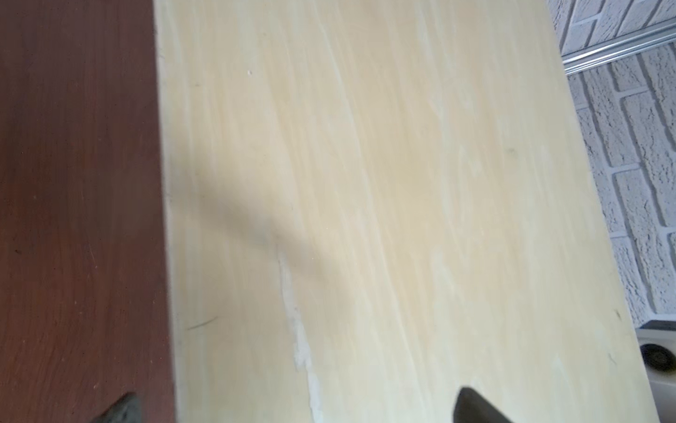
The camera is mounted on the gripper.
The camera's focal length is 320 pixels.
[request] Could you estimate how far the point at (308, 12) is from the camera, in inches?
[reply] 6.0 in, roughly.
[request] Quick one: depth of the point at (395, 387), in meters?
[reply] Roughly 0.136 m.
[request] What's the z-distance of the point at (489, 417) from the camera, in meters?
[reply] It's 0.084 m away.
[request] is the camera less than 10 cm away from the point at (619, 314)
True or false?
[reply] false
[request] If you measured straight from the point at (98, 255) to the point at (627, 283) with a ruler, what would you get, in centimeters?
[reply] My estimate is 88.9 cm.
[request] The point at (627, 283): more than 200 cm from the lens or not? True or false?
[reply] false
